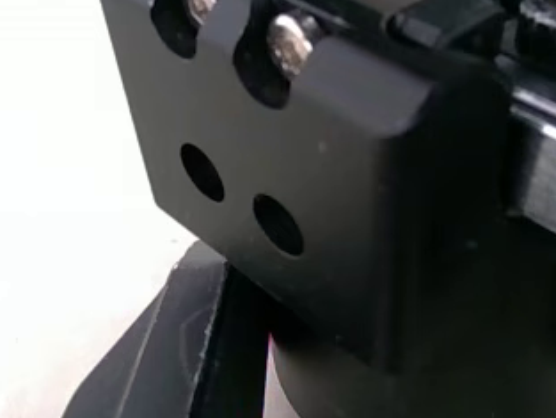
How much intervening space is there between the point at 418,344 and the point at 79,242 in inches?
3.17

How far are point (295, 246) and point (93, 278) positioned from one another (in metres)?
0.066

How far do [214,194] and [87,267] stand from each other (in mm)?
60

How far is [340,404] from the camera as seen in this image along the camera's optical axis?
8.2cm

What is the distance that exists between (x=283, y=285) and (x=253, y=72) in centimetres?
2.0

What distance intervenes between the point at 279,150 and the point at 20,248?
8.3 cm

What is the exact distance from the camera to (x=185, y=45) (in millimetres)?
62

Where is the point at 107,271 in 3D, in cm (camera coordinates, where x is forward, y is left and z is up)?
(11.9, 2.7, -1.0)

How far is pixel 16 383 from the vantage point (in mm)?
106

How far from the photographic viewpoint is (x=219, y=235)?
6.9 centimetres

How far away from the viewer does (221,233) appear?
68 mm

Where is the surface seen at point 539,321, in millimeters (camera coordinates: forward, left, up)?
(68, -26, -11)

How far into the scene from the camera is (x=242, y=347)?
0.243 feet

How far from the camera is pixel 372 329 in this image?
5.7cm

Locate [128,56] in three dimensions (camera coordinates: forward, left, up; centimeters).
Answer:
(6.7, 1.4, 1.4)

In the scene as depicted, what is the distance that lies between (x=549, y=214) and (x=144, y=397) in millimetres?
38

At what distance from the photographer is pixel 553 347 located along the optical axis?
0.073 m

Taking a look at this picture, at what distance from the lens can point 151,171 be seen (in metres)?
0.073
